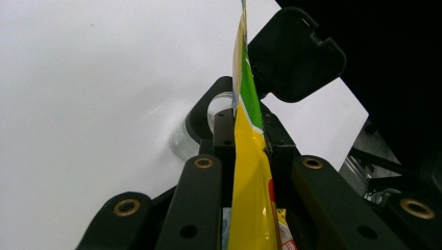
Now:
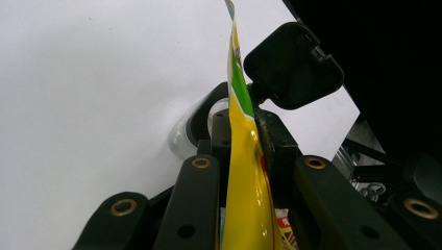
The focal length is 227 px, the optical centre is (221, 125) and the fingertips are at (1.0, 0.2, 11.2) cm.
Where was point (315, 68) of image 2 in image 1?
[315, 53]
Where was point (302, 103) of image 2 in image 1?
[305, 94]
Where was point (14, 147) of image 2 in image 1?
[12, 147]
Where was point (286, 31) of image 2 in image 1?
[282, 17]
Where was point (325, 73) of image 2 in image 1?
[326, 58]
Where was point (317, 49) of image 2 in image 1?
[315, 34]
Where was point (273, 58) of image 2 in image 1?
[272, 48]
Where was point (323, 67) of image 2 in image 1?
[323, 51]
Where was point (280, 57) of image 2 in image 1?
[279, 46]
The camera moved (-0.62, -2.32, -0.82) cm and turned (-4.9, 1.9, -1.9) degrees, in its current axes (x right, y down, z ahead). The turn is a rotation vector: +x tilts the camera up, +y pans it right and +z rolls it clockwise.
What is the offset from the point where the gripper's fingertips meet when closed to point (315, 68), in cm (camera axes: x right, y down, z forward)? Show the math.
In image 1: (315, 53)
Lens distortion: small
Corrected for the turn = (315, 53) rotated by (4.9, -1.9, 1.9) degrees = (312, 35)
Shift in y = 35 − 68 = -33 px
Pixels from centre = 35 − 125 = -90 px
Depth = (focal length × move down − pixels from centre × move ahead) / shift = (227 × (-2.32) − (-90) × (-0.82)) / (-33) = (-526.64 − 73.8) / (-33) = -600.44 / (-33) = 18.2 cm
Right of the camera = (x − centre x) × depth / focal length = (315 − 221) × 18.2 / 227 = 7.5 cm
Down from the camera = (y − centre y) × depth / focal length = (68 − 125) × 18.2 / 227 = -4.6 cm
Offset = (right, down, depth) − fingertips = (7.5, -4.6, 18.2) − (1.0, 0.2, 11.2) = (6.5, -4.8, 7.0) cm
Between the fingers? no
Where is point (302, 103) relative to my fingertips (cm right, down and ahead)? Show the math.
In image 1: (305, 94)
Lens distortion: small
Corrected for the turn = (305, 94) rotated by (4.9, -1.9, 1.9) degrees = (299, 77)
Shift in y = 77 − 103 = -26 px
Pixels from centre = 77 − 125 = -48 px
Depth = (focal length × move down − pixels from centre × move ahead) / shift = (227 × (-2.32) − (-48) × (-0.82)) / (-26) = (-526.64 − 39.36) / (-26) = -566 / (-26) = 21.8 cm
Right of the camera = (x − centre x) × depth / focal length = (302 − 221) × 21.8 / 227 = 7.8 cm
Down from the camera = (y − centre y) × depth / focal length = (103 − 125) × 21.8 / 227 = -2.1 cm
Offset = (right, down, depth) − fingertips = (7.8, -2.1, 21.8) − (1.0, 0.2, 11.2) = (6.8, -2.3, 10.6) cm
Between the fingers? no
